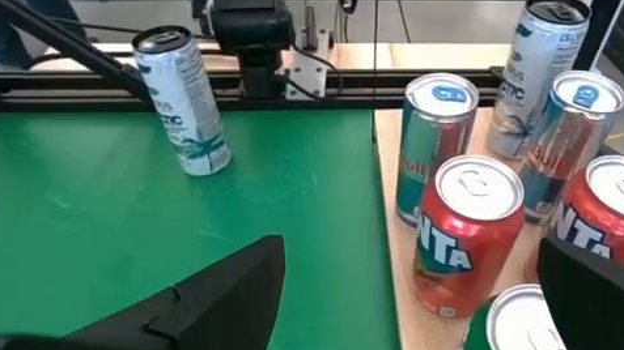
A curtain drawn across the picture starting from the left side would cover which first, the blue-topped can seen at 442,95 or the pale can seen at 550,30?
the blue-topped can
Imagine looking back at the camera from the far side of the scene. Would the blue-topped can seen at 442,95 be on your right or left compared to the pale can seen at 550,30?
right
